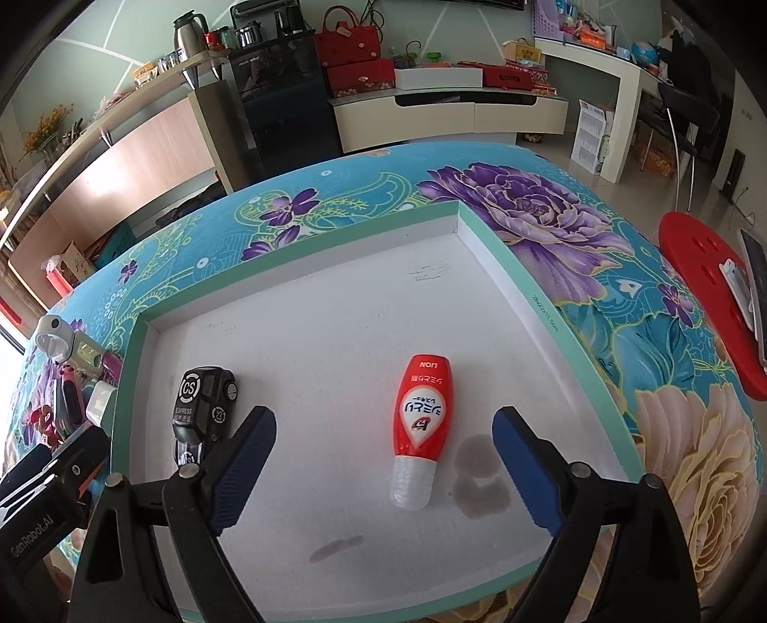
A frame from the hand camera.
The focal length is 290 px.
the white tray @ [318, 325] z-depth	19.5 centimeters
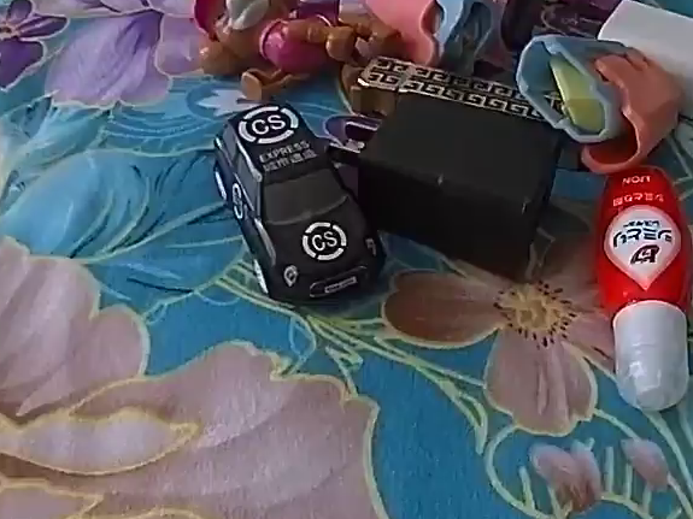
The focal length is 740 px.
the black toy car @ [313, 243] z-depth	19.5 centimeters
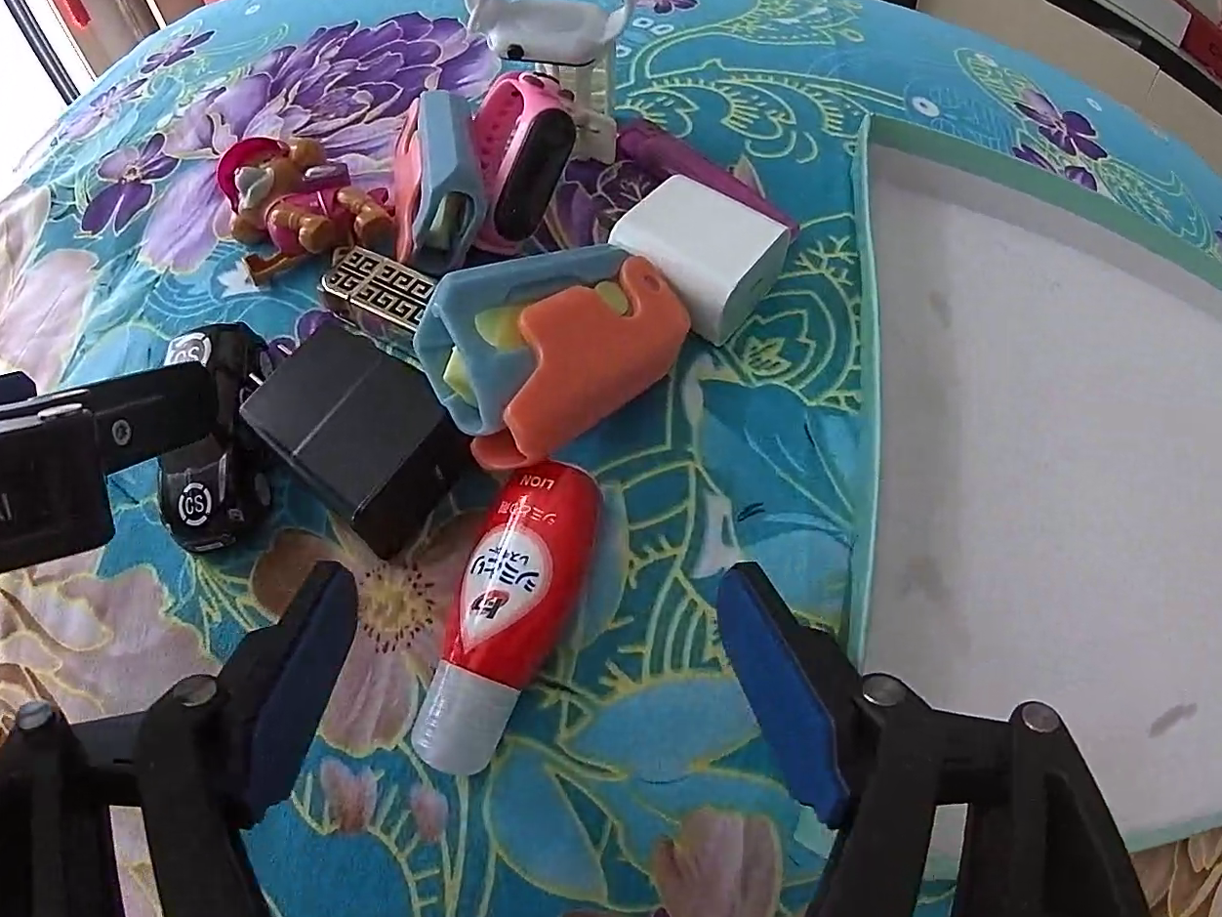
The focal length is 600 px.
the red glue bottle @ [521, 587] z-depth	12.6 centimeters
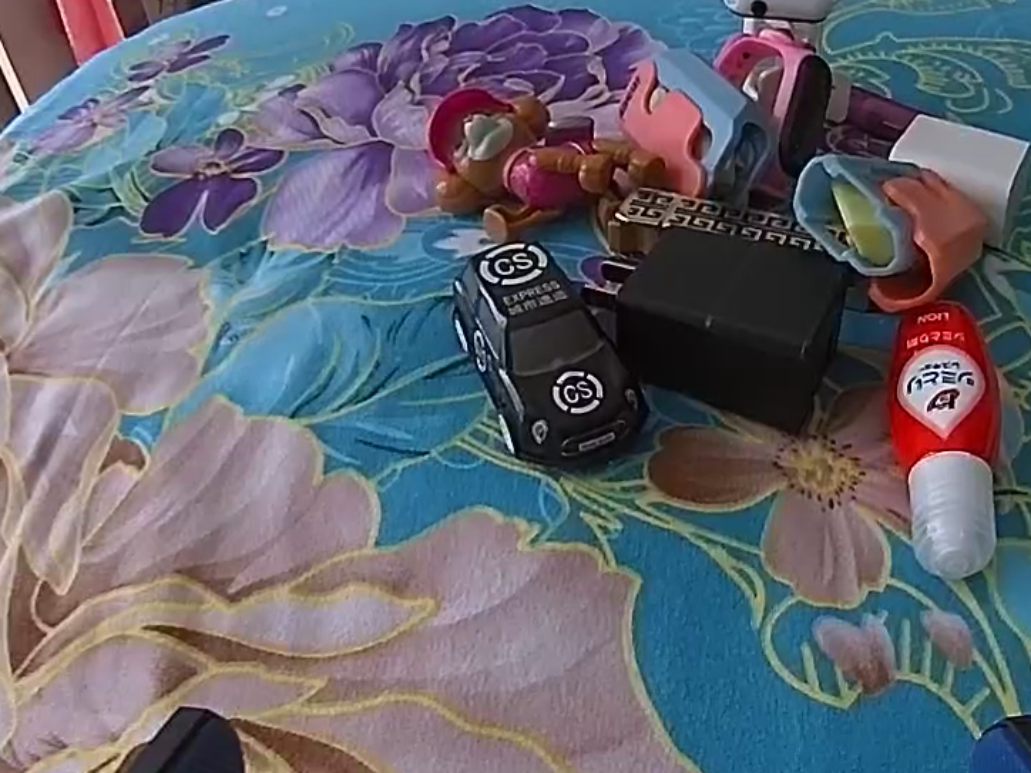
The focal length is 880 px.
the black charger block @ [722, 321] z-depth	20.5 centimeters
